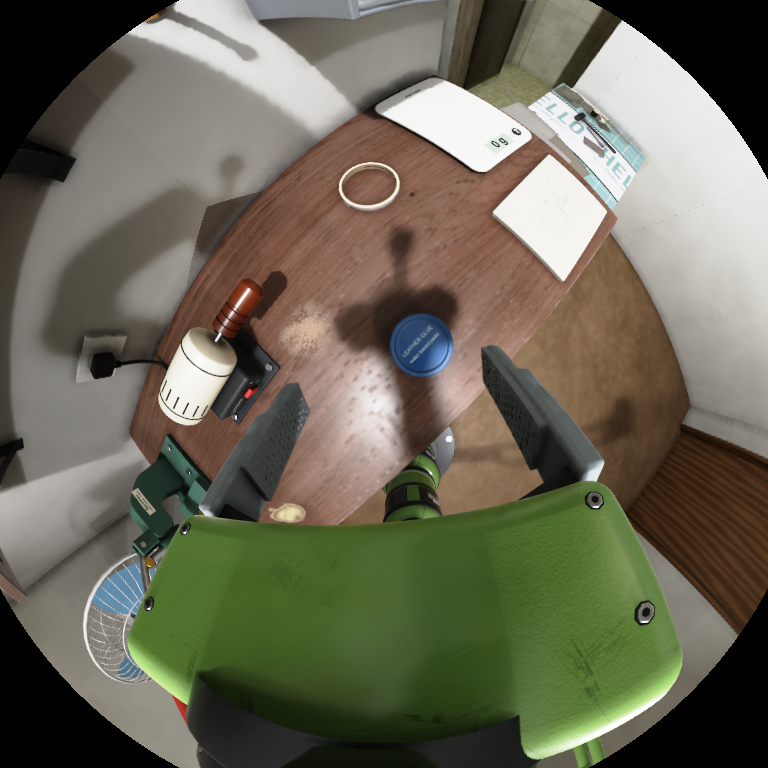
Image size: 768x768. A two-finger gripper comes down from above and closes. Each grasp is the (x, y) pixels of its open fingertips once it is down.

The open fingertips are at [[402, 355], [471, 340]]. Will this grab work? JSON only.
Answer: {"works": false, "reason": "finger_hits_object"}

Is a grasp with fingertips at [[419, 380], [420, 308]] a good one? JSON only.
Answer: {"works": true}

